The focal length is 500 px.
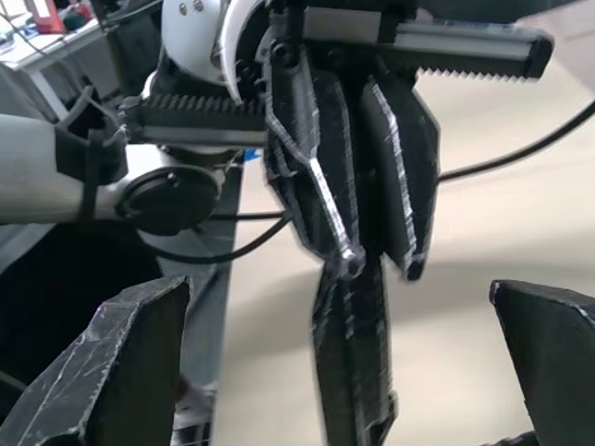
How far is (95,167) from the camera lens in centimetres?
32.0

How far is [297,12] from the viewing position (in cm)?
12.4

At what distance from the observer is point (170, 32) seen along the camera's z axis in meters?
0.244

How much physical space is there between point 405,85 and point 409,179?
4.1cm

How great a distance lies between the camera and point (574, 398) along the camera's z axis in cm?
7.2

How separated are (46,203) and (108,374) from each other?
28.2cm

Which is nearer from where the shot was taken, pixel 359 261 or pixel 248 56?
pixel 359 261

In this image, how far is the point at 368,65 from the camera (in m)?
0.130

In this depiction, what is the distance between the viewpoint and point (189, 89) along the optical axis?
0.862 ft

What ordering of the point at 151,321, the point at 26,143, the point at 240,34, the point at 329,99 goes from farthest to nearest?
1. the point at 26,143
2. the point at 240,34
3. the point at 329,99
4. the point at 151,321

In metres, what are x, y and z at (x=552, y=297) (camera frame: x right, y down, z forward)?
(0.042, 0.012, 0.080)

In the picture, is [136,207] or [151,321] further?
[136,207]

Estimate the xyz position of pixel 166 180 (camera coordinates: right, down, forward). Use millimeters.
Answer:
(-82, -27, 318)

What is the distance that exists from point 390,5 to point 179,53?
0.148 m

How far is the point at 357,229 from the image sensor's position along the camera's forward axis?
0.294ft

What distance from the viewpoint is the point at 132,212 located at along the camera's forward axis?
33.2 cm

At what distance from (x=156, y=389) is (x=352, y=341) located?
0.039 metres

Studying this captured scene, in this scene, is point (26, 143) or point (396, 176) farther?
point (26, 143)

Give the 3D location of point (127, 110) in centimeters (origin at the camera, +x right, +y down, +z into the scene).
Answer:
(-6.2, -4.1, 18.7)

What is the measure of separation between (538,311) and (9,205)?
1.005 ft

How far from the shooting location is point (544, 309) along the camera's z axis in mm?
81

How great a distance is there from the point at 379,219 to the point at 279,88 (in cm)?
4.5

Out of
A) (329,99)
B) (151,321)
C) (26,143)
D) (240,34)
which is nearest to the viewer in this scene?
(151,321)
